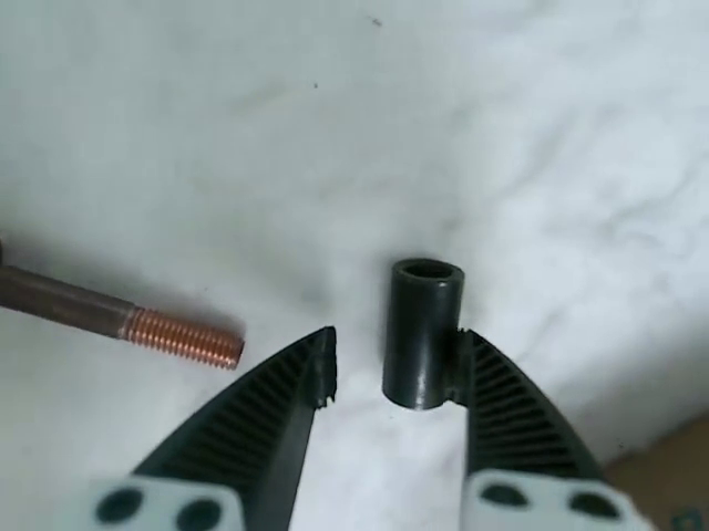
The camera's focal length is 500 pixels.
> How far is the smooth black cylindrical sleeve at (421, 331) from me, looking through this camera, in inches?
4.5 in
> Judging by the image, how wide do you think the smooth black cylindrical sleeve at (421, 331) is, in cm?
1.7 cm
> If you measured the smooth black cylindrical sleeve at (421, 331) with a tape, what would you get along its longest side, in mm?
37 mm
